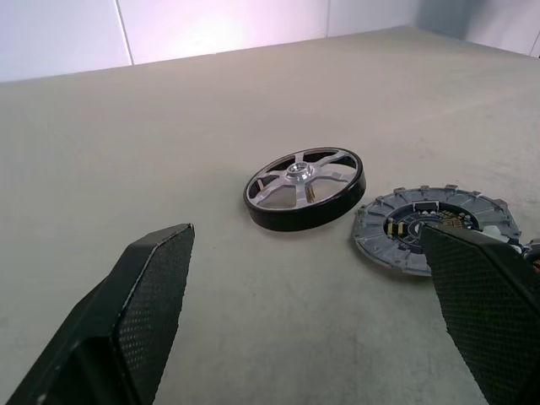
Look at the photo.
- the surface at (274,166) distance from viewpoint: 9.7 in
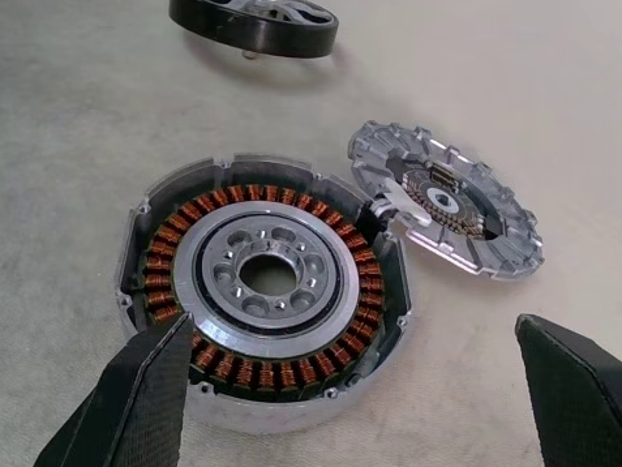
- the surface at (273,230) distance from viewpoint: 6.9 in
